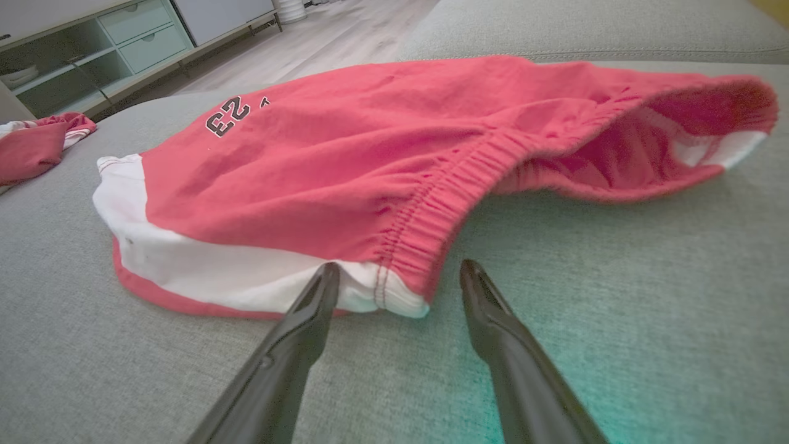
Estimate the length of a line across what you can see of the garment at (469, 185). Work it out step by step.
Actual size ≈ 32.1 cm
Edge pixels: (97, 209), (725, 169)
Apparent size = √((725 − 97)² + (209 − 169)²) = 629 px
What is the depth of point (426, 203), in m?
0.097
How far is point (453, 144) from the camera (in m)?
0.109
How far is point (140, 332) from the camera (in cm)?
13.7
